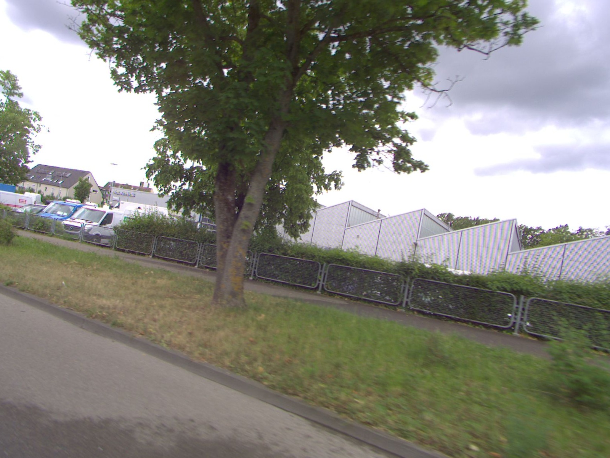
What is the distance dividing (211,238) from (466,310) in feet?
28.4

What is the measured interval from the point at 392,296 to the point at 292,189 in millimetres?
4486

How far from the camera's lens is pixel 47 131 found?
12.1 meters

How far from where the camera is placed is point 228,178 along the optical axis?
655cm

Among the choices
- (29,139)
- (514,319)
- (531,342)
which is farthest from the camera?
(29,139)

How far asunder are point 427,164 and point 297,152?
9.86 feet

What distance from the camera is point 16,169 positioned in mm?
40787

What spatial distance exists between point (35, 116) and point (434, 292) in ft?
45.8

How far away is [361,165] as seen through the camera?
9.48 metres

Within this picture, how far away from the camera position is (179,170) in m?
13.9

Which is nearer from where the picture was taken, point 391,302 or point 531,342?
point 531,342

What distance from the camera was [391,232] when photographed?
148ft

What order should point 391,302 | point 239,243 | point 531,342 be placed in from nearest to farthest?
point 239,243 → point 531,342 → point 391,302

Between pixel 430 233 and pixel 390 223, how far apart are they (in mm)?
6005

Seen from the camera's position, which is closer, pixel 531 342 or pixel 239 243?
pixel 239 243

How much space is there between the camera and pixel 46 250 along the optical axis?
1001cm

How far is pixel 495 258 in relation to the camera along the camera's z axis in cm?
3951

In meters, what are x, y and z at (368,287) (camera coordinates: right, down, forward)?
(1.79, 1.60, 10.76)

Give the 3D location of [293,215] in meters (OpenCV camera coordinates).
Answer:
(-0.46, -0.52, 15.01)

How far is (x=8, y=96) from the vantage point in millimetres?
11795

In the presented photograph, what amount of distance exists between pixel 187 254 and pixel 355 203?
37.3 m

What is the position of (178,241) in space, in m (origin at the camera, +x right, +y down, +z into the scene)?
(-4.90, 0.44, 14.29)

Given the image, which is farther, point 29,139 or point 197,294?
point 29,139
